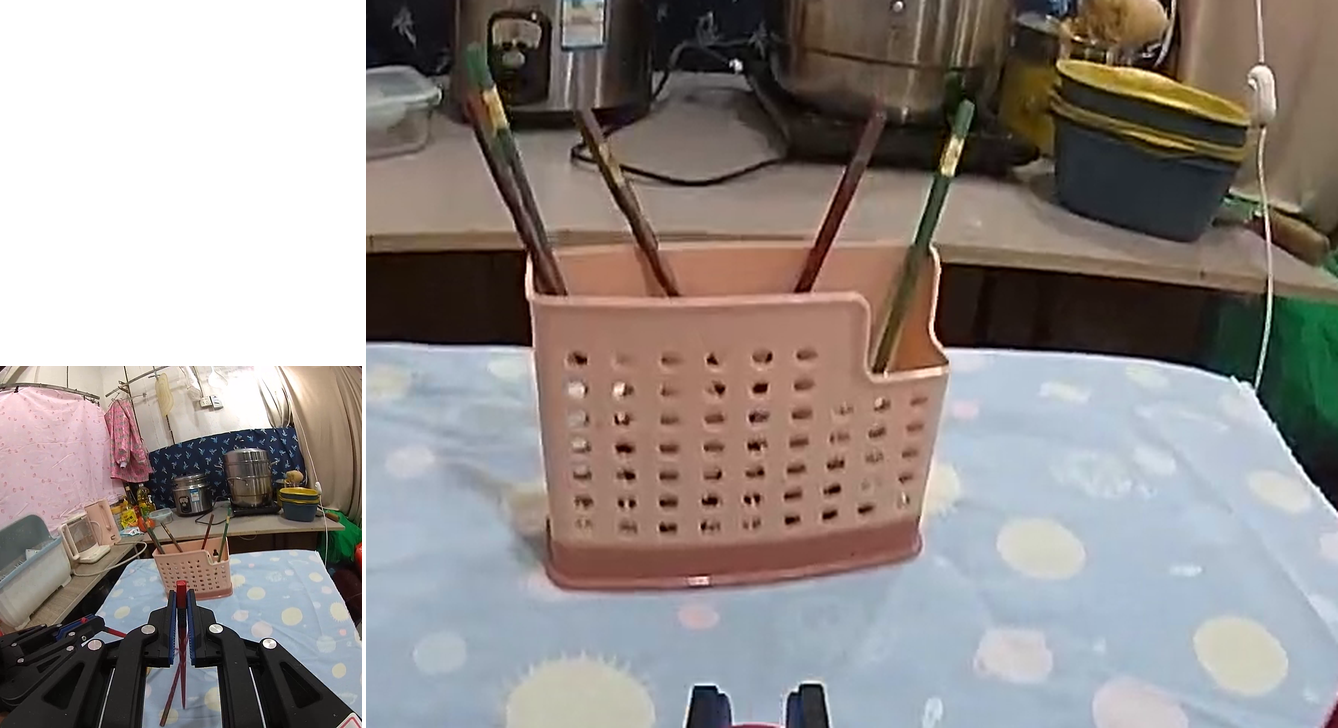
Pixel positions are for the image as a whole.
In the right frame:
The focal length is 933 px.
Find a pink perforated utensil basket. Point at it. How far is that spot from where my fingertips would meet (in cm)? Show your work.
Where the fingertips would meet: pixel (755, 711), depth ≈ 13.1 cm
Pink perforated utensil basket: pixel (741, 427), depth ≈ 39.8 cm
Ahead = object depth − fingertip depth = 39.8 − 13.1 = 26.7 cm
Right of the fingertips ≈ -0.6 cm
Down from the fingertips ≈ -5.2 cm
Distance = √(ahead² + right² + down²) = √(26.7² + (-0.6)² + (-5.2)²) = 27.2 cm
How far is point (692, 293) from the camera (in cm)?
42.4
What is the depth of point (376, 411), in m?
0.547
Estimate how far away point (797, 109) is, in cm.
95.9
